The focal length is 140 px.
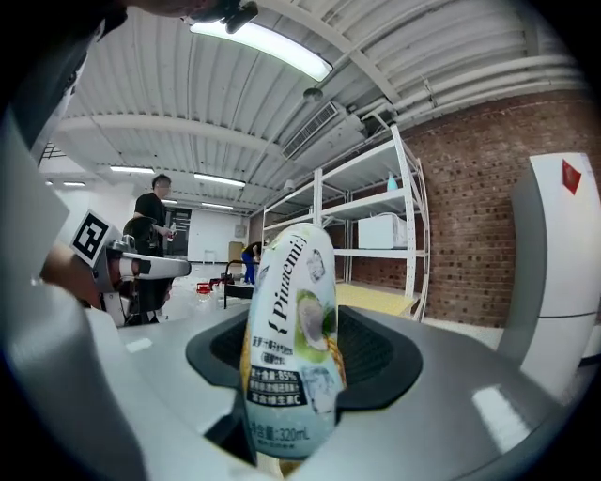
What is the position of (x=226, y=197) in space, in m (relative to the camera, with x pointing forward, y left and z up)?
(4.772, 2.942, 1.468)

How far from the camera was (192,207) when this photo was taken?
481.0 centimetres

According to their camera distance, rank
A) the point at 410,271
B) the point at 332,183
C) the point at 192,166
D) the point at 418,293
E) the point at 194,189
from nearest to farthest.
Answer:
the point at 410,271 → the point at 418,293 → the point at 332,183 → the point at 192,166 → the point at 194,189

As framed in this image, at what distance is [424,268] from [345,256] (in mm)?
979

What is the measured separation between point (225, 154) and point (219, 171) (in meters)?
0.815

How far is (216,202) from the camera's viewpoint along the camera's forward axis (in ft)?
15.434

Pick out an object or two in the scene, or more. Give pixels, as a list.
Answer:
- can (291, 348)

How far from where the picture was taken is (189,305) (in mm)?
836

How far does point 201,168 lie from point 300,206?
2666 mm

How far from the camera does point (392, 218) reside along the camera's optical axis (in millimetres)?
899

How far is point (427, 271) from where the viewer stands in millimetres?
1040

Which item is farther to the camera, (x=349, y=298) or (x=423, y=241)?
(x=423, y=241)

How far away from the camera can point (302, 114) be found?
1575 millimetres

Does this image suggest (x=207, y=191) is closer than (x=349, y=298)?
No

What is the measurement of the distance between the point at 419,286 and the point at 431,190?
96.3 centimetres

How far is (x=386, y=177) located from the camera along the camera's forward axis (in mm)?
1375

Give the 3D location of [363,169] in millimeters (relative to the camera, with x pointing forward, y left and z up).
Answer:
(1259, -570, 665)

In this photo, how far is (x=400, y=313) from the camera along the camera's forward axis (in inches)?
21.54
